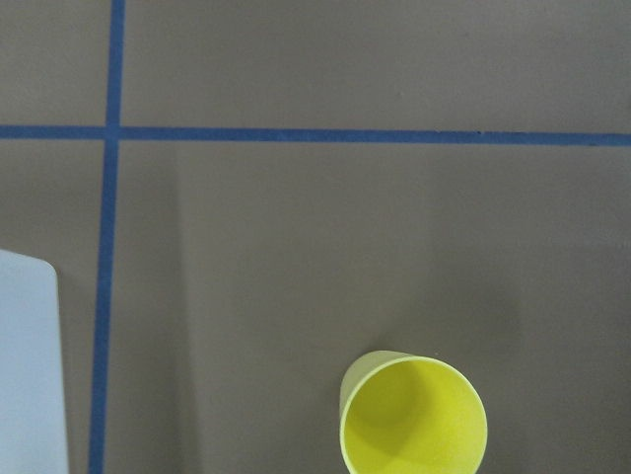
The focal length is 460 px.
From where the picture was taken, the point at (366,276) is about 32 cm away.
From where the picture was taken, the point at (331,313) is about 32 cm away.
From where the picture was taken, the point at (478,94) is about 34 cm away.
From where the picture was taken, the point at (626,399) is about 33 cm away.
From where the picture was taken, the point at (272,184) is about 33 cm away.
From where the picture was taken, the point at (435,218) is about 33 cm away.
